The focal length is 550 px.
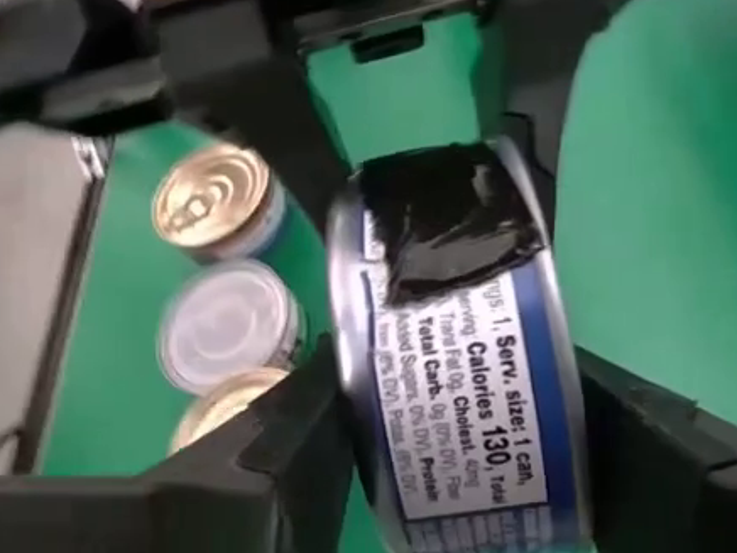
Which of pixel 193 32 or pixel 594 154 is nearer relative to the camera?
pixel 193 32

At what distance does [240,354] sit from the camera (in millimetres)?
317

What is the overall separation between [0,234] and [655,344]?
215.7 centimetres

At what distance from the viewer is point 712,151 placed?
0.317m

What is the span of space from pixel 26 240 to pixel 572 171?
197.6 centimetres

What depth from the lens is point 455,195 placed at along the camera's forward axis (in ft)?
0.295

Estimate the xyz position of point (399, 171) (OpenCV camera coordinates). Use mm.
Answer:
(6, -19, 96)

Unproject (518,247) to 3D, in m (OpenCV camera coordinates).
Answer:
(0.023, -0.004, 0.082)

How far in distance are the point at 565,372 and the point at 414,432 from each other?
24mm

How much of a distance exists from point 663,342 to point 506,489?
23.3 centimetres

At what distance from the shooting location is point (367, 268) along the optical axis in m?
0.086

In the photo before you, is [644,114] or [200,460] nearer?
[200,460]

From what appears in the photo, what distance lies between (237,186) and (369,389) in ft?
1.023

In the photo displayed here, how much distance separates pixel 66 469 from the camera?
0.353 metres

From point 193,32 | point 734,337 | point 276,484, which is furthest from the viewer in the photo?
point 734,337

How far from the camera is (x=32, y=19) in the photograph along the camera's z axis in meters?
0.107

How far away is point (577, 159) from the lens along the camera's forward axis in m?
0.344

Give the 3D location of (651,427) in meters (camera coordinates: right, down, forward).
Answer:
(0.037, 0.020, 0.070)

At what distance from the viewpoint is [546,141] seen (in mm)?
129

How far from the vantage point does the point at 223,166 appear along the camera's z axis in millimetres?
385

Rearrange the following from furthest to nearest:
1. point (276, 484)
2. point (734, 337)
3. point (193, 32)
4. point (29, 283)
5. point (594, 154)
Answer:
1. point (29, 283)
2. point (594, 154)
3. point (734, 337)
4. point (193, 32)
5. point (276, 484)

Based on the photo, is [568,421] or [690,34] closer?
[568,421]

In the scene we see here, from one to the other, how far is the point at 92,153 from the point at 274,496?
52.1 centimetres
